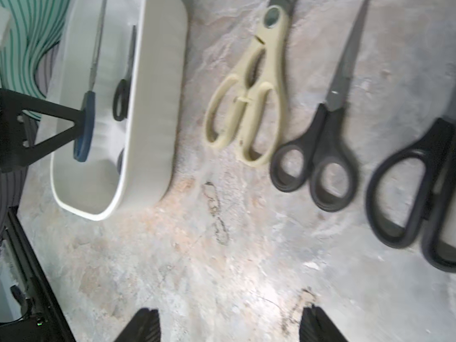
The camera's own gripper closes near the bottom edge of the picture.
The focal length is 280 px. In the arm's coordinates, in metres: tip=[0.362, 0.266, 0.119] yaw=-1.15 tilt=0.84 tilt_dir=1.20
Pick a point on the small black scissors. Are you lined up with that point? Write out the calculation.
Small black scissors: pixel (322, 149)
Going straight down, the gripper lands at: (336, 258)
Offset right in the image ≈ -0.006 m
Offset up in the image ≈ 0.068 m
Image right, in the arm's axes = (cos(yaw), sin(yaw)) = (cos(-1.15), sin(-1.15)) = (0.408, -0.913)
Image up, in the arm's axes = (-sin(yaw), cos(yaw)) = (0.913, 0.408)
Move = offset right × image right + offset up × image up = -0.006 × (0.408, -0.913) + 0.068 × (0.913, 0.408) = (0.060, 0.033) m
Target = tip + move = (0.362, 0.266) + (0.060, 0.033) = (0.422, 0.299) m
Length of the move = √(0.060² + 0.033²) = 0.068 m
Lined up (within 0.02 m)? 0.068 ≥ 0.02, so no
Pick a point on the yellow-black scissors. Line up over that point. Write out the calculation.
Yellow-black scissors: pixel (243, 116)
Going straight down, the gripper lands at: (336, 258)
Offset right in the image ≈ -0.076 m
Offset up in the image ≈ 0.102 m
Image right, in the arm's axes = (cos(yaw), sin(yaw)) = (cos(-1.15), sin(-1.15)) = (0.408, -0.913)
Image up, in the arm's axes = (-sin(yaw), cos(yaw)) = (0.913, 0.408)
Move = offset right × image right + offset up × image up = -0.076 × (0.408, -0.913) + 0.102 × (0.913, 0.408) = (0.062, 0.111) m
Target = tip + move = (0.362, 0.266) + (0.062, 0.111) = (0.424, 0.377) m
Length of the move = √(0.062² + 0.111²) = 0.127 m
Lined up before moving (within 0.02 m)? 0.127 ≥ 0.02, so no
